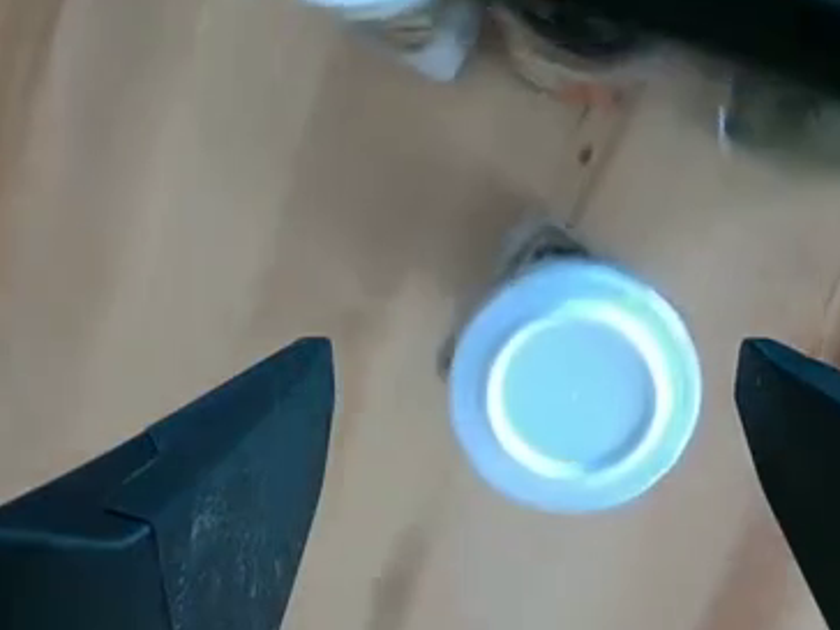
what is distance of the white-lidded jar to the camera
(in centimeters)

Around 13.2 centimetres.

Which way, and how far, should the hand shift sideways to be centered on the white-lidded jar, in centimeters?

Right by 0.9 centimetres.

